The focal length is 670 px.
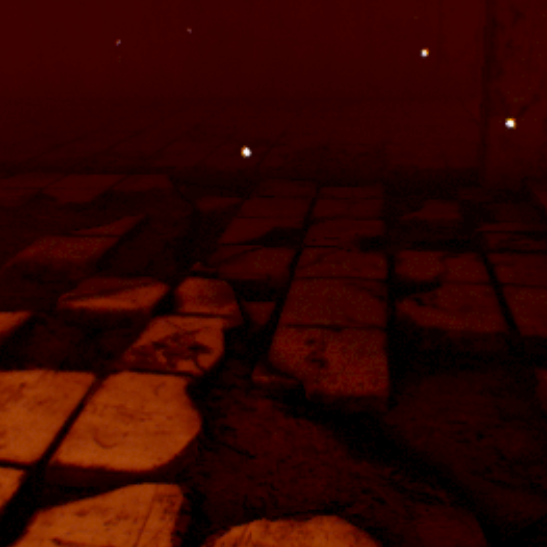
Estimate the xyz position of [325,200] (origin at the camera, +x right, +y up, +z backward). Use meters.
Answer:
(0.41, 0.60, -5.17)

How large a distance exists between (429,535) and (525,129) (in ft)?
13.0

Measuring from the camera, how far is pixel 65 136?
749 centimetres

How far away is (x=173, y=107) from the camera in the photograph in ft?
31.0

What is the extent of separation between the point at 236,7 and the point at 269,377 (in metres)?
8.42

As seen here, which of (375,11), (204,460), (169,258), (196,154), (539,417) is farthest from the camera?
(375,11)

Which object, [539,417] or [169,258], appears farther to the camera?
[169,258]

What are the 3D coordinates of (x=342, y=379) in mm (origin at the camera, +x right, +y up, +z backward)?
(283, -409, -2759)

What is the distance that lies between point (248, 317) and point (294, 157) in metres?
3.19

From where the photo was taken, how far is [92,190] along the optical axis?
5.46 meters

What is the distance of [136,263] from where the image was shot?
4086 mm

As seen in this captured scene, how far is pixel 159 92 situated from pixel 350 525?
9509 mm

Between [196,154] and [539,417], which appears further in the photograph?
[196,154]

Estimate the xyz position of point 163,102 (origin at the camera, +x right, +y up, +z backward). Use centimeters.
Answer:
(-165, 262, -989)

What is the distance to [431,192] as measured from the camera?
5.50m

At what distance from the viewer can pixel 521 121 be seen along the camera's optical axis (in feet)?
16.7

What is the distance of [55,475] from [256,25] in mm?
8807

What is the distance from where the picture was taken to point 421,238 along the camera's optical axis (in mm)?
4482

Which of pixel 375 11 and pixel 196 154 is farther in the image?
pixel 375 11

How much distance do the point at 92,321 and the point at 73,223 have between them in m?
1.66

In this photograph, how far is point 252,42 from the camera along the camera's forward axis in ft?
32.8

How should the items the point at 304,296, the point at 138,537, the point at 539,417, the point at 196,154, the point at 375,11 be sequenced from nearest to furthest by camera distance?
the point at 138,537, the point at 539,417, the point at 304,296, the point at 196,154, the point at 375,11

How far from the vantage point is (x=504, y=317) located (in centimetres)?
321
